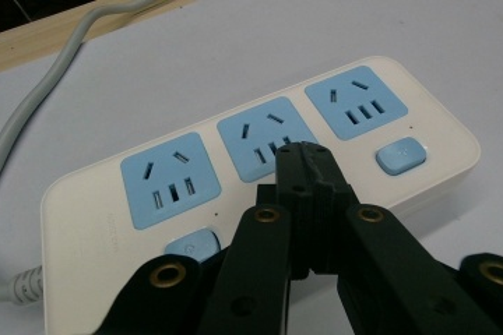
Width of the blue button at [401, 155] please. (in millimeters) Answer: 11 millimeters.
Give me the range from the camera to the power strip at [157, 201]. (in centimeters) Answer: 11.3 centimeters.
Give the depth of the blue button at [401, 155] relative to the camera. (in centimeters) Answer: 11.3 centimeters.
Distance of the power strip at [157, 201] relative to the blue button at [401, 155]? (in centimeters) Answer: 9.3 centimeters.
